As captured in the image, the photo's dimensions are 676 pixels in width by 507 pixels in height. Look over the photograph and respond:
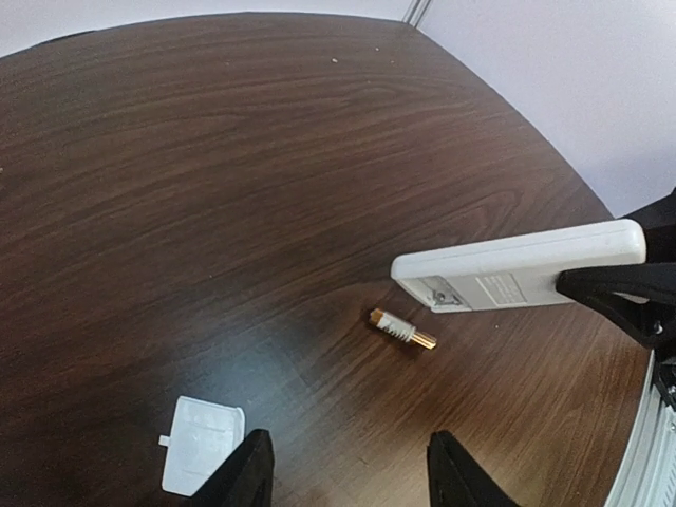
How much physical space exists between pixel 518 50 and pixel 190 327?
0.703 metres

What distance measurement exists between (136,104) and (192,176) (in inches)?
4.18

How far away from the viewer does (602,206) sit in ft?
1.586

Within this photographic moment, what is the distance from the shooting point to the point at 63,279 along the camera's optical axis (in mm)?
160

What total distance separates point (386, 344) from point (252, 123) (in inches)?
8.25

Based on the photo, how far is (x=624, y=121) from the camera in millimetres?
451

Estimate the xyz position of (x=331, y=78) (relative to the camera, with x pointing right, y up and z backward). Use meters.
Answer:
(-0.018, 0.210, -0.365)

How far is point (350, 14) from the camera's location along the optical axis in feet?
1.785

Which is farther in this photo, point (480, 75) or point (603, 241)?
point (480, 75)

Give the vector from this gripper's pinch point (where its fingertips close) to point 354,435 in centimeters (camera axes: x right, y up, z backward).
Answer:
(0.3, -4.0, -8.4)

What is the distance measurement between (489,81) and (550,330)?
542 millimetres

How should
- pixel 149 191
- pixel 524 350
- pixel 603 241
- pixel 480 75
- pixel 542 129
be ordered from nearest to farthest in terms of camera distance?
1. pixel 603 241
2. pixel 149 191
3. pixel 524 350
4. pixel 542 129
5. pixel 480 75

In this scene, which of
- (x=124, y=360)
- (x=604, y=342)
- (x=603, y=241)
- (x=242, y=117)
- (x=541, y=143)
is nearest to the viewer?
(x=603, y=241)

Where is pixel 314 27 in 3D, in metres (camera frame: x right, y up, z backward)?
(-0.048, 0.346, -0.440)

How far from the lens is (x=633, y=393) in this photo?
27.9 centimetres

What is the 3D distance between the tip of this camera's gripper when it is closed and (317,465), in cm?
8.7

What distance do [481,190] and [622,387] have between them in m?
0.261

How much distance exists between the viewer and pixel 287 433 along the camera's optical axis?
166 mm

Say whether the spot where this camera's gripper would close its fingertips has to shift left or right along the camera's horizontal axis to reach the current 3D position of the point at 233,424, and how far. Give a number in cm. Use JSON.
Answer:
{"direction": "left", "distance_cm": 5.7}

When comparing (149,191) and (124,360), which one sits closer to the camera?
(124,360)

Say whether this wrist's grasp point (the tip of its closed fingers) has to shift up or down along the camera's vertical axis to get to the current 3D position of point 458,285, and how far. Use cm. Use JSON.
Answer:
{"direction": "up", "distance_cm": 4.2}

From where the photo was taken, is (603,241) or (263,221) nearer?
(603,241)

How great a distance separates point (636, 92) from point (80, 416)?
0.777m

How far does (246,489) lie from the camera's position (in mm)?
69

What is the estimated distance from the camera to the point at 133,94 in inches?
9.89

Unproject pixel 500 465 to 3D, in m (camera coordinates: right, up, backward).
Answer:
(0.101, -0.133, -0.194)

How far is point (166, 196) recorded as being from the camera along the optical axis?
0.212 metres
